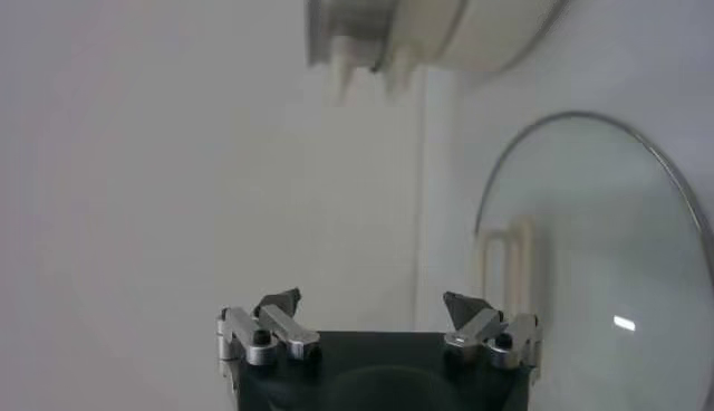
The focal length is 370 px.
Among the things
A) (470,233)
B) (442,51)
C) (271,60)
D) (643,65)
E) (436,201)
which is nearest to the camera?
(643,65)

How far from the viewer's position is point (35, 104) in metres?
0.65

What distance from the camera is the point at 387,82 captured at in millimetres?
374

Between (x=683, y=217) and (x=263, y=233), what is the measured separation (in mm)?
610

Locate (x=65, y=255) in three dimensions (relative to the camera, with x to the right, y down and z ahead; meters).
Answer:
(-0.542, 0.089, 0.671)

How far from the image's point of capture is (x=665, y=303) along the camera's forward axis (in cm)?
22.9

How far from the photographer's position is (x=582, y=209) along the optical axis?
29.7 cm

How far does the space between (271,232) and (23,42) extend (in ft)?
1.77

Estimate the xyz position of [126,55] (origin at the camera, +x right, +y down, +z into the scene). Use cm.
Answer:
(-41.8, -27.2, 65.4)

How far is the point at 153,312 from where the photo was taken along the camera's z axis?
0.69m

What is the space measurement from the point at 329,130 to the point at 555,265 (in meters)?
0.47

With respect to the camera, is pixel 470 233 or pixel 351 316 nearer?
pixel 470 233

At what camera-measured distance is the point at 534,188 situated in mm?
358

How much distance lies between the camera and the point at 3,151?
648 mm

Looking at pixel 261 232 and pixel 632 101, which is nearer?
pixel 632 101

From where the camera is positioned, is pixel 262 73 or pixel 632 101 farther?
pixel 262 73

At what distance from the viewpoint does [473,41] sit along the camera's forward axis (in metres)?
0.34

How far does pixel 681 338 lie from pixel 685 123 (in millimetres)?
130

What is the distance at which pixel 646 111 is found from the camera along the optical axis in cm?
24.3

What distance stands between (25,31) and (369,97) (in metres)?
0.61

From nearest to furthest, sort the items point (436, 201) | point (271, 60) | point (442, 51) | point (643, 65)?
point (643, 65), point (442, 51), point (436, 201), point (271, 60)

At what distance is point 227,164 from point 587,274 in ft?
1.95

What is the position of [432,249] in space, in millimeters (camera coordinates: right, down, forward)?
(129, 74, 643)
